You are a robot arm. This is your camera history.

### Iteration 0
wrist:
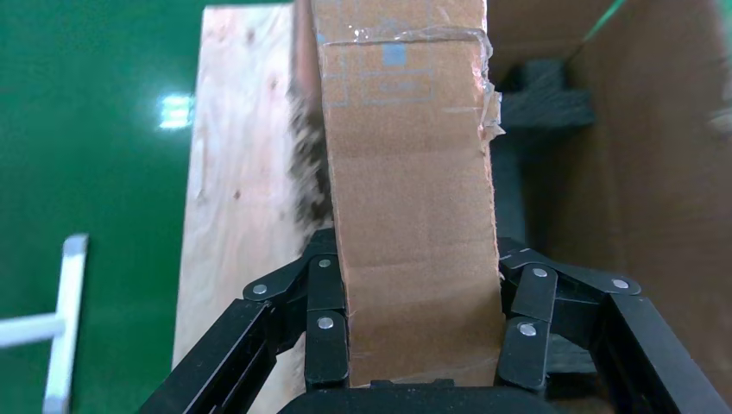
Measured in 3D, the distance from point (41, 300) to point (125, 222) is 0.153 meters.
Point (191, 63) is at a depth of 0.484 meters.

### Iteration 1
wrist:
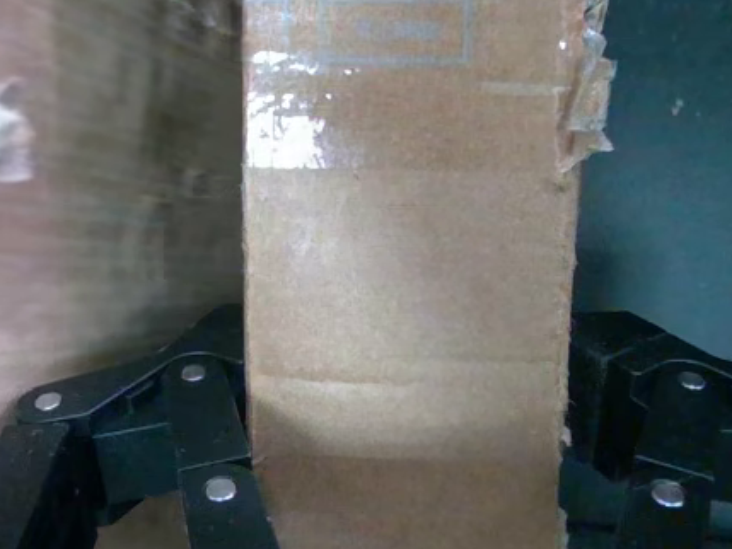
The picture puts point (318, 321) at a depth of 0.115 meters.
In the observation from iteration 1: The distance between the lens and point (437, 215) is 0.111 meters.
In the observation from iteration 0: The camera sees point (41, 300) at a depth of 0.487 meters.
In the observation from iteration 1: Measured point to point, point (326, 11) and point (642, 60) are 0.199 meters apart.
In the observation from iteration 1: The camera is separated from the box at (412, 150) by 0.109 meters.
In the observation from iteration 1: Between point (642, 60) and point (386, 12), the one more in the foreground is point (386, 12).
